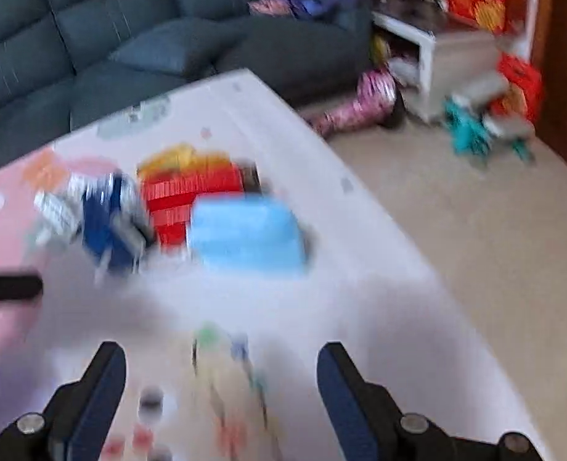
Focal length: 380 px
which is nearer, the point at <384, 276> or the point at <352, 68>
The point at <384, 276>
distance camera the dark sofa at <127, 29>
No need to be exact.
145 cm
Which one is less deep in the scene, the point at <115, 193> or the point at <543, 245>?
The point at <115, 193>
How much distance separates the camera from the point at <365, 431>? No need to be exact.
8 cm
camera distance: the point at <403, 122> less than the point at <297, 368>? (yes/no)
No
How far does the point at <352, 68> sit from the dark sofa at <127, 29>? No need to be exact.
102 cm
